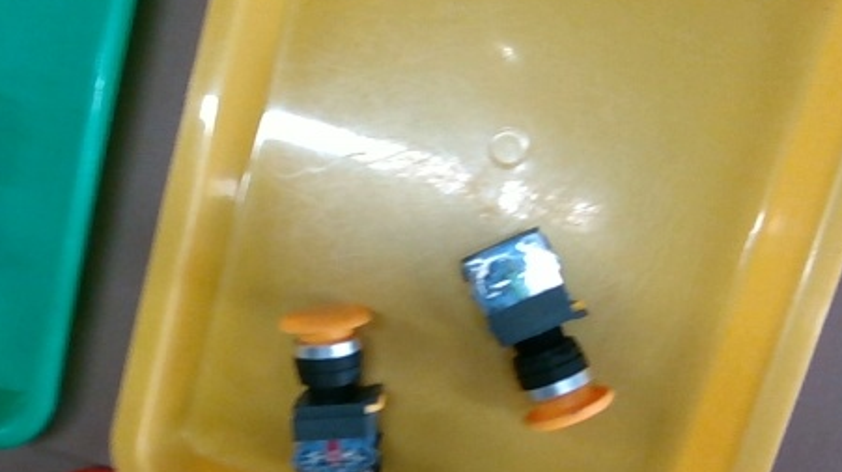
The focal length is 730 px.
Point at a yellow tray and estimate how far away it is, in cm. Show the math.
Pixel: (646, 58)
Edges: (185, 114), (841, 269)
Size in pixels = sqrt((841 - 185)^2 + (269 - 114)^2) = 674 px
Actual size: about 26.2 cm
Depth = focal length * actual size / size in pixels = 730 * 26.2 / 674 = 28.4 cm
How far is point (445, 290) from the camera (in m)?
0.319
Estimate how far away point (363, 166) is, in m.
0.317
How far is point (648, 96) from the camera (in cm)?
29.9
